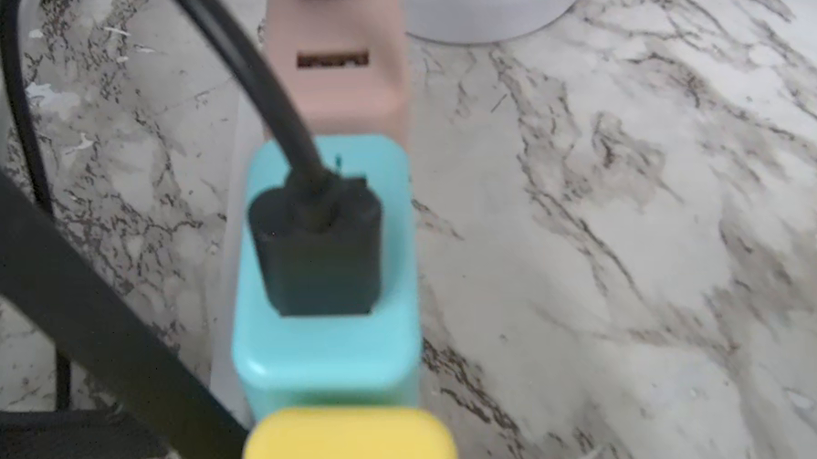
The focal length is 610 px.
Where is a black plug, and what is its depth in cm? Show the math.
Pixel: (342, 242)
Opposite edges: (254, 243), (381, 243)
Apparent size = 381 - 254 = 127 px
Physical size: about 1.5 cm
Depth = focal length * physical size / apparent size = 610 * 1.5 / 127 = 7.2 cm
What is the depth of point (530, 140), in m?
0.187
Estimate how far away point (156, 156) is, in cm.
19.2
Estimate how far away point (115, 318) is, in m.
0.083
